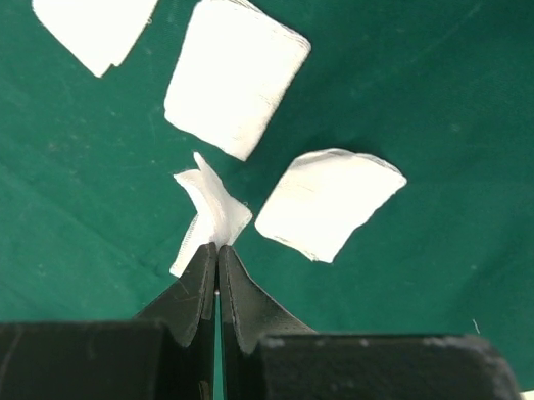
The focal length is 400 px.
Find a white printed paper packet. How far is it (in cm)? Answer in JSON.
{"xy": [239, 62], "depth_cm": 17.3}
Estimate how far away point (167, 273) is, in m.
0.29
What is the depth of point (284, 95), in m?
0.18
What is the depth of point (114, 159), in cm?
23.8
